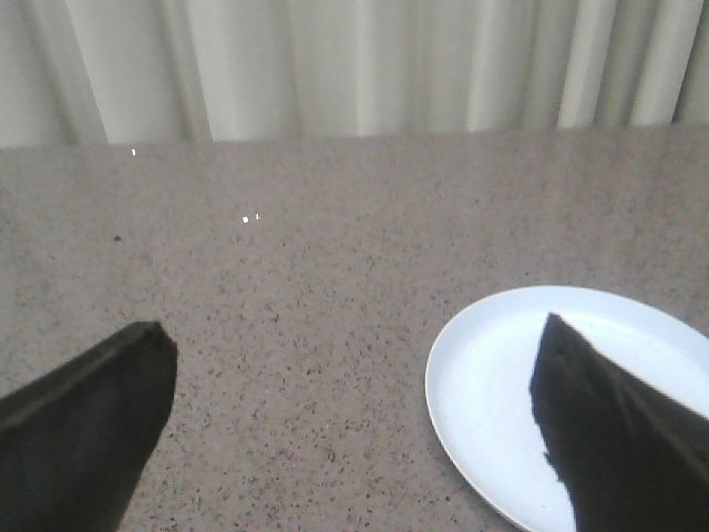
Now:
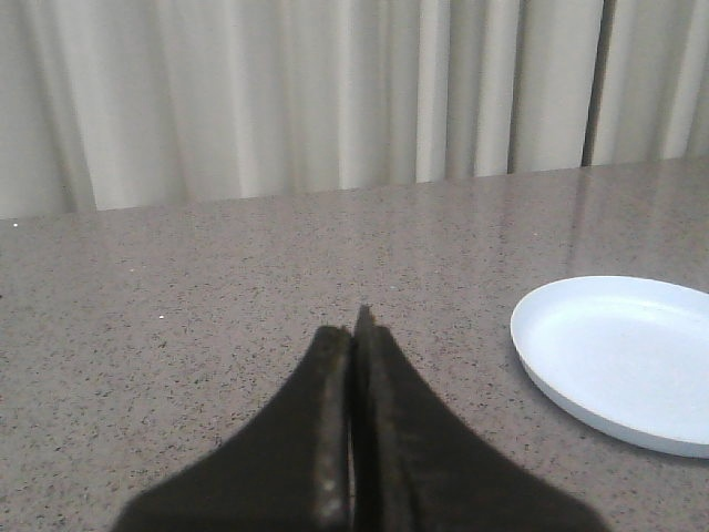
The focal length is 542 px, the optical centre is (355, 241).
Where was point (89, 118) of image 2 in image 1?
[203, 39]
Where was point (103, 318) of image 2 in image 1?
[216, 278]
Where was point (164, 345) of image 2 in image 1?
[276, 321]
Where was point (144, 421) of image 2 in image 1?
[256, 418]
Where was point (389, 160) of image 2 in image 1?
[528, 95]
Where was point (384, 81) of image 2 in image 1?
[537, 0]
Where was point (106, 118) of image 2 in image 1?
[221, 40]
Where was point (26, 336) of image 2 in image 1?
[142, 291]
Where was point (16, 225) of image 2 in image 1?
[133, 150]
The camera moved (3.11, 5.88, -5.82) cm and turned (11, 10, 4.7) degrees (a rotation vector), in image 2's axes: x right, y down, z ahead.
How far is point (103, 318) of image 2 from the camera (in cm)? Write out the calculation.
In image 1: (216, 278)
Lens distortion: small
Without the rotation = (216, 278) rotated by (-11, -10, -4.7) degrees = (110, 408)
Disparity in y = 408 − 318 = 90 px
Pixels from centre = 408 − 241 = 167 px
Depth = (focal length × move down − pixels from centre × move ahead) / disparity = (542 × 5.88 − 167 × (-5.82)) / 90 = (3186.96 − (-971.94)) / 90 = 4158.9 / 90 = 46.2 cm
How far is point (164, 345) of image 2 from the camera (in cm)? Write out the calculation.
In image 1: (276, 321)
Lens distortion: small
Without the rotation = (276, 321) rotated by (-11, -10, -4.7) degrees = (181, 449)
Disparity in y = 449 − 345 = 104 px
Pixels from centre = 449 − 241 = 208 px
Depth = (focal length × move down − pixels from centre × move ahead) / disparity = (542 × 5.88 − 208 × (-5.82)) / 104 = (3186.96 − (-1210.56)) / 104 = 4397.52 / 104 = 42.3 cm
